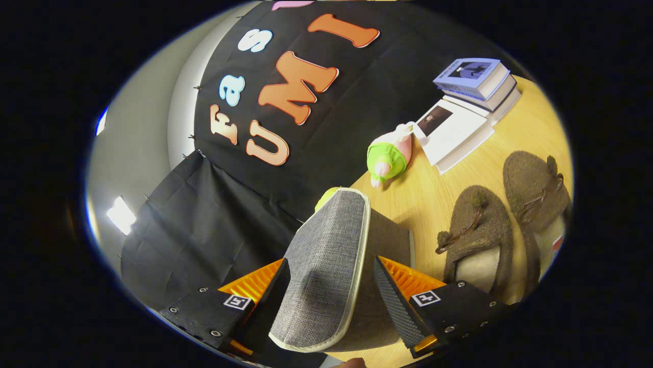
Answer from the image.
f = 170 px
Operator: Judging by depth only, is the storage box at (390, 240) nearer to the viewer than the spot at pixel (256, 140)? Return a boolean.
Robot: True
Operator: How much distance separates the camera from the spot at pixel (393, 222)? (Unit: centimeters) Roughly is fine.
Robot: 27 cm
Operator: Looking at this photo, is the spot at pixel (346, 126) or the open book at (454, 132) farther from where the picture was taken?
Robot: The spot at pixel (346, 126)
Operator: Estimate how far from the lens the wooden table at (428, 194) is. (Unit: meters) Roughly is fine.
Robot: 0.31 m
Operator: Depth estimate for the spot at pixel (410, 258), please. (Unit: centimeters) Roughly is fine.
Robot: 24 cm
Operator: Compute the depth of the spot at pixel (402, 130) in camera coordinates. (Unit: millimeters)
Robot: 358 mm
